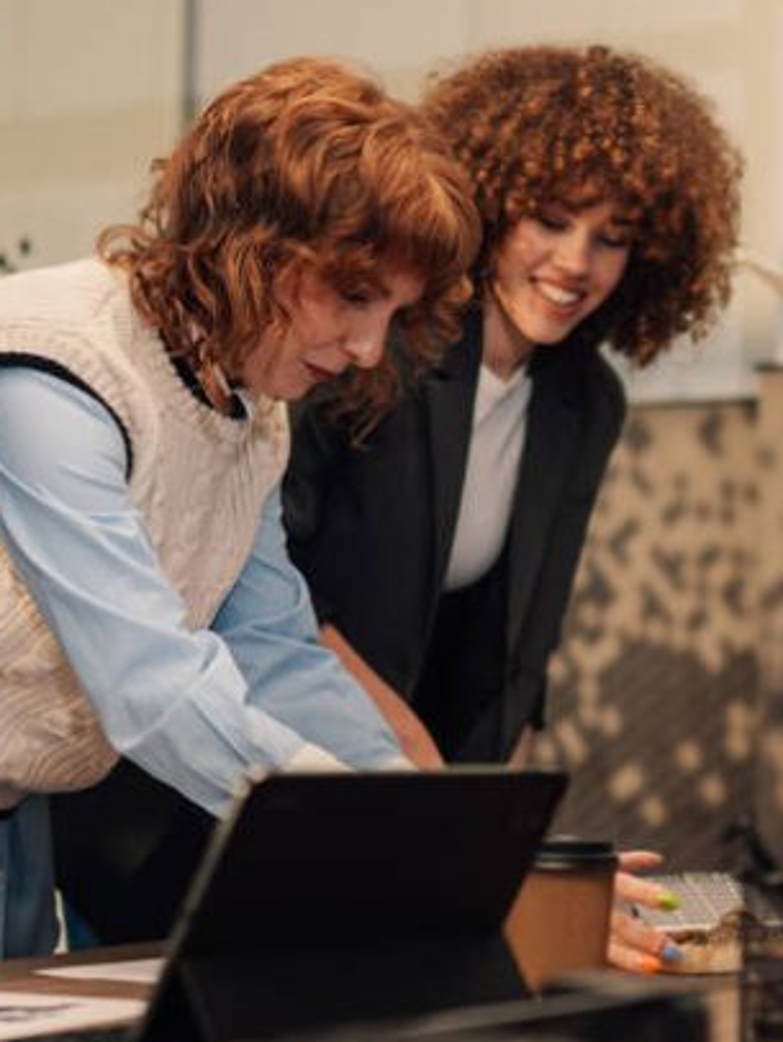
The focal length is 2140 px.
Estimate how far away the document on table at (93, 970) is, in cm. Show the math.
Edges: (36, 975), (164, 965)
Actual size ≈ 7.9 cm
Size in pixels = √((164 − 36)² + (975 − 965)²) = 128 px
Depth = focal length × actual size ÷ size in pixels = 2140 × 7.9 ÷ 128 = 132.1 cm
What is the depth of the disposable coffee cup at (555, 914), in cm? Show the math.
Edges: (557, 838), (557, 982)
Actual size ≈ 7.6 cm
Size in pixels = 982 − 838 = 144 px
Depth = focal length × actual size ÷ size in pixels = 2140 × 7.6 ÷ 144 = 112.9 cm
